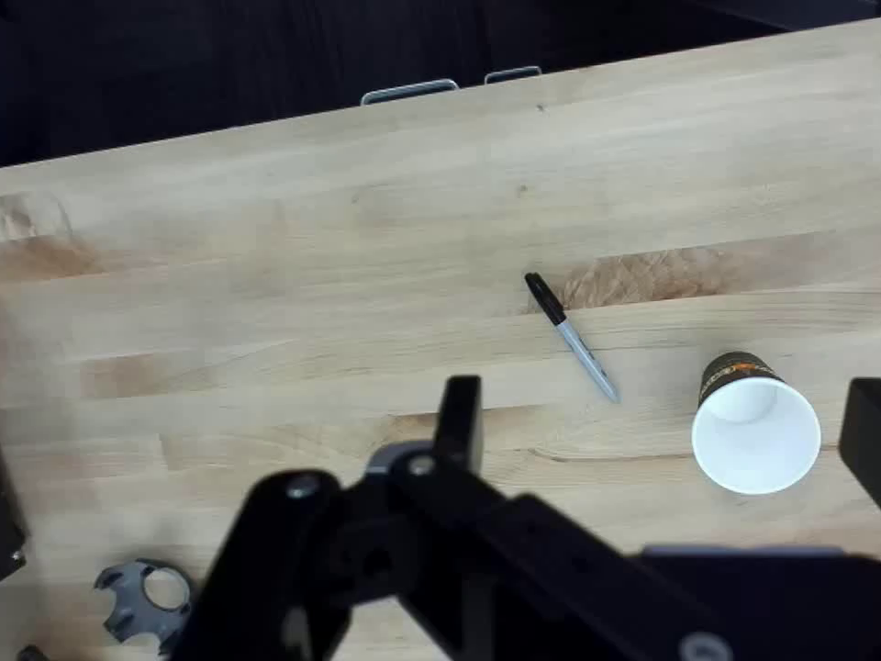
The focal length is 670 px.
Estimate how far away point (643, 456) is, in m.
0.610
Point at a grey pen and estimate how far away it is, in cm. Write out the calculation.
Position in the image: (553, 308)
Opposite edges: (528, 274), (618, 401)
Size in pixels = sqrt((618 - 528)^2 + (401 - 274)^2) = 156 px
Actual size ≈ 13.8 cm
Depth = focal length * actual size / size in pixels = 670 * 13.8 / 156 = 59.3 cm
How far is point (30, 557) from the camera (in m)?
0.764
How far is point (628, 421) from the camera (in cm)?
60.3
